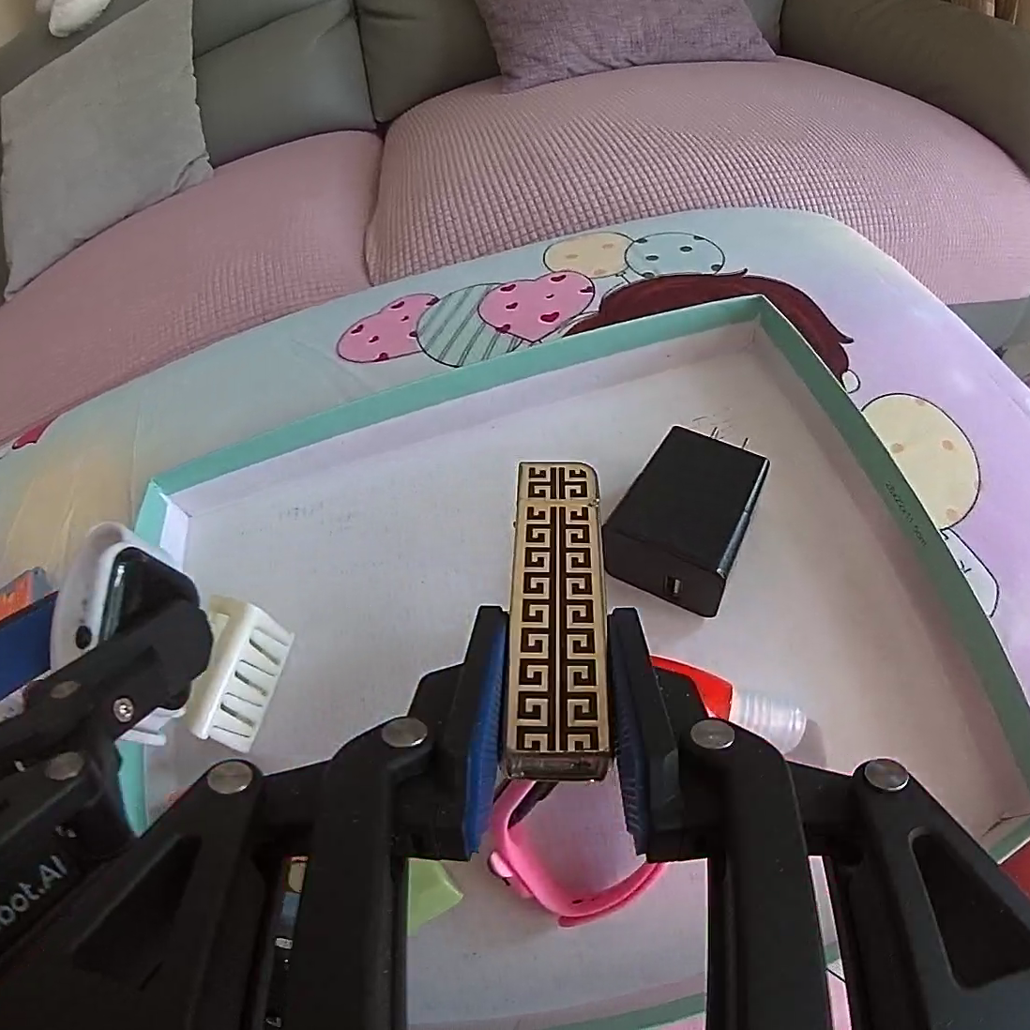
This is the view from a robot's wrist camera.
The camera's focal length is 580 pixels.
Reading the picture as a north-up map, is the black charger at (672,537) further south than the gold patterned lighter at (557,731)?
no

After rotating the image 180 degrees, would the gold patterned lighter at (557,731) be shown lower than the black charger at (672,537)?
no

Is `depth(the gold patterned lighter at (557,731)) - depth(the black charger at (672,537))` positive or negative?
negative

